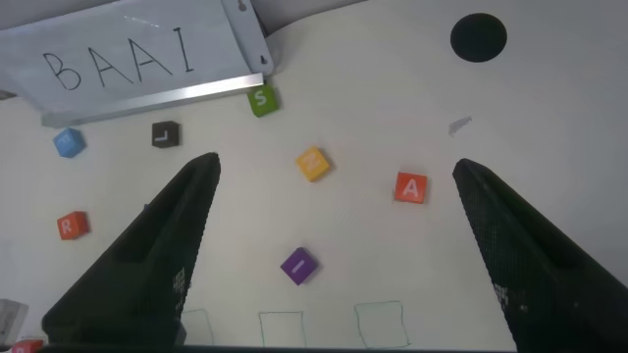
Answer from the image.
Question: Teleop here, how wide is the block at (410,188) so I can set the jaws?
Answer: 32 mm

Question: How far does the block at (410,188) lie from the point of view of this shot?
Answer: 337 mm

